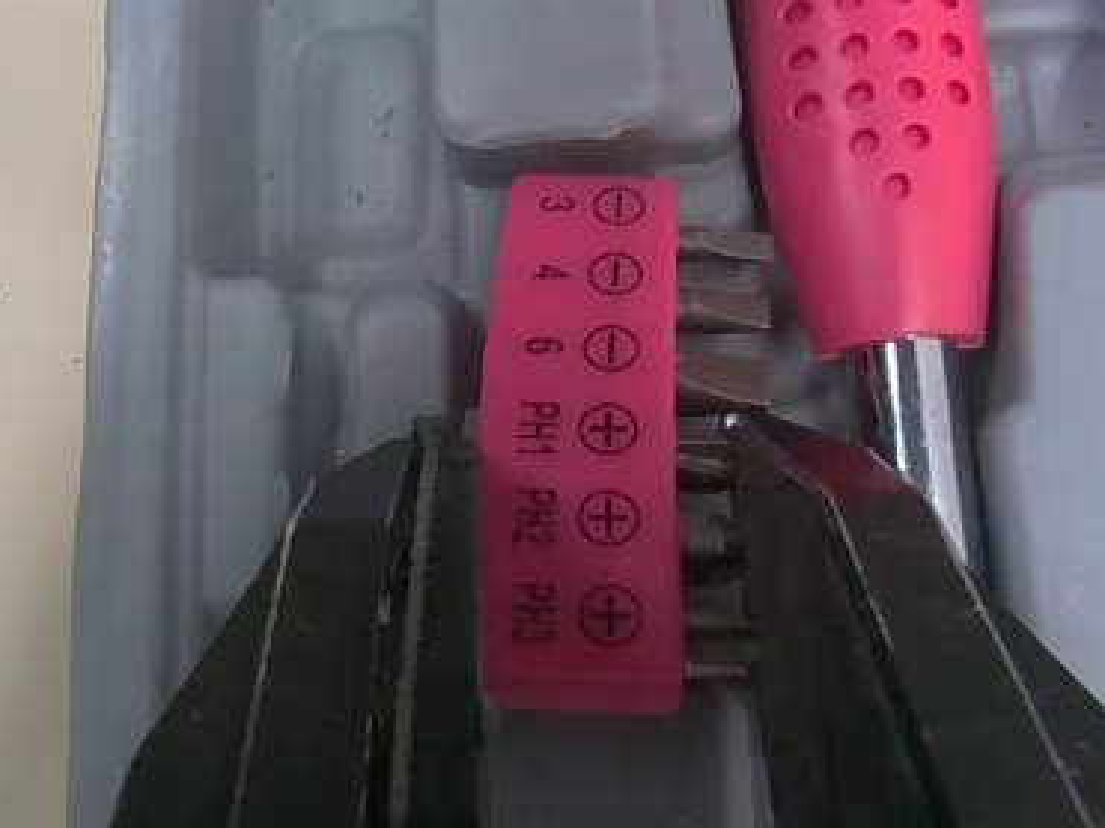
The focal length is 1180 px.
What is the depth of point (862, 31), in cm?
10.4
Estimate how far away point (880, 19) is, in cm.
10.4
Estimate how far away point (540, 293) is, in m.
0.101
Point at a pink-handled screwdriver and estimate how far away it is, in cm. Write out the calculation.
Position in the image: (865, 67)
Endpoints: (752, 100), (987, 64)
Apparent span = sqrt((987 - 752)^2 + (100 - 64)^2) = 238 px
Actual span: about 2.1 cm
Distance from the camera = focal length * actual span / apparent span = 1180 * 2.1 / 238 = 10.4 cm
